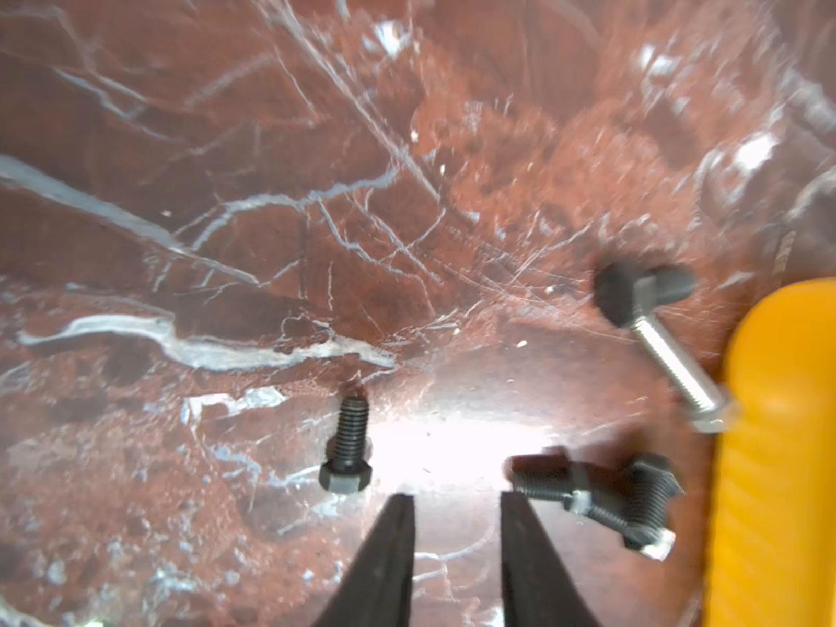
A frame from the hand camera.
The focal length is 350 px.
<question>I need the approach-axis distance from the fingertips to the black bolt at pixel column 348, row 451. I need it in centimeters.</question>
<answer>3.7</answer>
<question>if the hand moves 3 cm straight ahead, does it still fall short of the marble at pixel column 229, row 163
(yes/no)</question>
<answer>Yes</answer>
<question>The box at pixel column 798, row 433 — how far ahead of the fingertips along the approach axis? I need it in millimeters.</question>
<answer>40</answer>
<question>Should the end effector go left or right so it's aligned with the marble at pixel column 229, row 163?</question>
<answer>left</answer>
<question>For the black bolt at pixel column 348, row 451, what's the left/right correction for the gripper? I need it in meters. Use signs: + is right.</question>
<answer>-0.042</answer>
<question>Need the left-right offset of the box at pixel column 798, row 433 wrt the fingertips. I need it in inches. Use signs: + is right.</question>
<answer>+5.3</answer>
